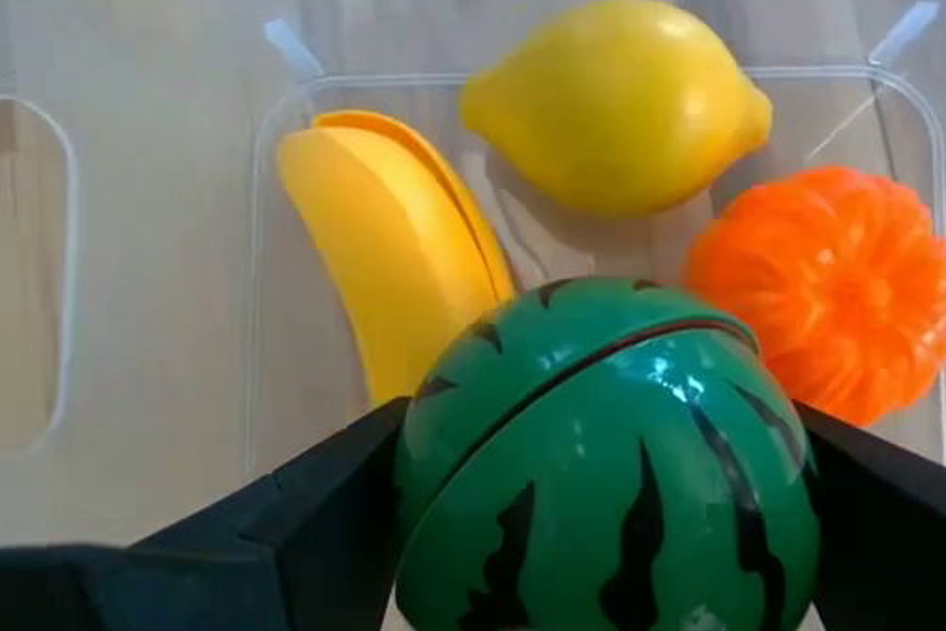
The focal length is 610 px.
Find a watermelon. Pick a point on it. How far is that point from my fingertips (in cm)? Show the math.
Where the fingertips would meet: at (592, 422), depth ≈ 10.9 cm
Watermelon: at (611, 476), depth ≈ 6.5 cm
Ahead = object depth − fingertip depth = 6.5 − 10.9 = -4.4 cm
Right of the fingertips ≈ -0.2 cm
Down from the fingertips ≈ -0.2 cm
Total distance = √(ahead² + right² + down²) = √((-4.4)² + (-0.2)² + (-0.2)²) = 4.4 cm
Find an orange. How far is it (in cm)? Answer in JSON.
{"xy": [834, 287], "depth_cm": 11.5}
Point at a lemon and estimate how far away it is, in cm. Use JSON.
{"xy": [611, 102], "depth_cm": 11.5}
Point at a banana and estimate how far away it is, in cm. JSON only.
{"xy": [386, 233], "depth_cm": 12.1}
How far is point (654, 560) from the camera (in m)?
0.064
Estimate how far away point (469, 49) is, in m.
0.153
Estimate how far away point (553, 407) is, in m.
0.069
